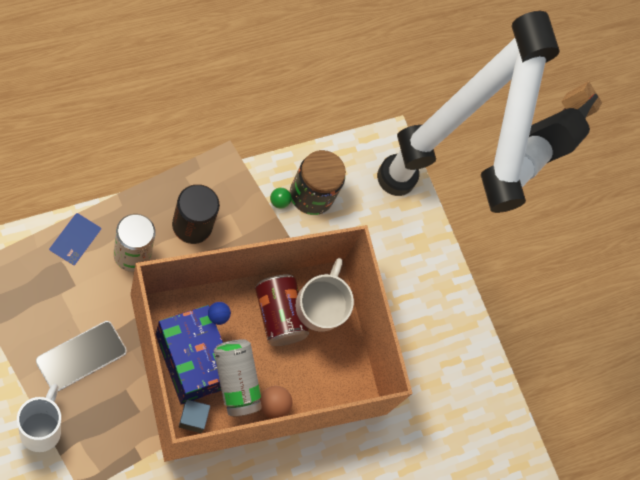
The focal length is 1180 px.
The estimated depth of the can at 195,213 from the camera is two hundred three centimetres.
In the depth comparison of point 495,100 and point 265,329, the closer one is point 265,329.
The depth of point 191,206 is two hundred three centimetres.
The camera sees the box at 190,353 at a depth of one hundred ninety-six centimetres.
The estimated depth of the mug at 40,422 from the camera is one hundred ninety-six centimetres.
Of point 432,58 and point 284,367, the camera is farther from point 432,58.
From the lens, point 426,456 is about two hundred eight centimetres away.
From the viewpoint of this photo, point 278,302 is two hundred four centimetres away.
